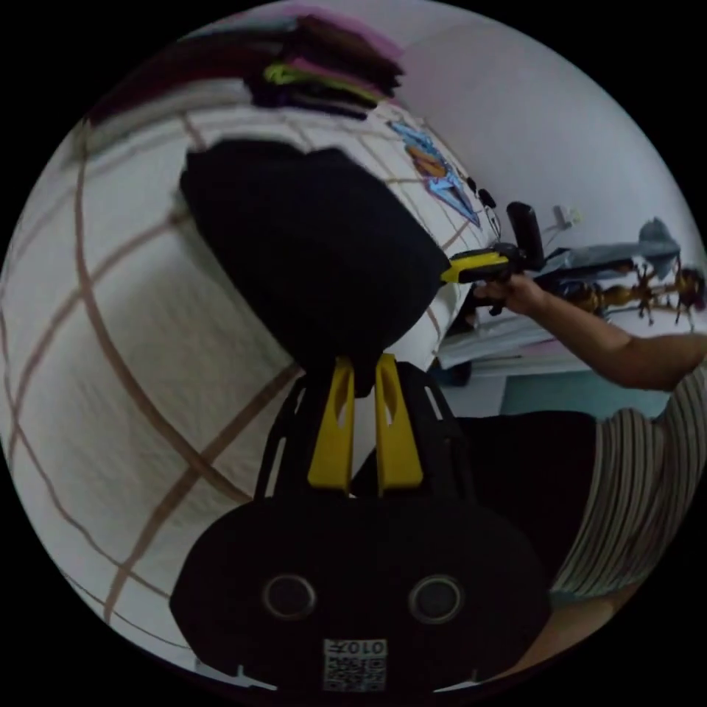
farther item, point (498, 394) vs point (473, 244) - Point (498, 394).
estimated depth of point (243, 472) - 16.1 cm.
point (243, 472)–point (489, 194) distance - 189.8 cm.
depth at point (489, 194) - 101.5 cm.
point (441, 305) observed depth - 41.4 cm.
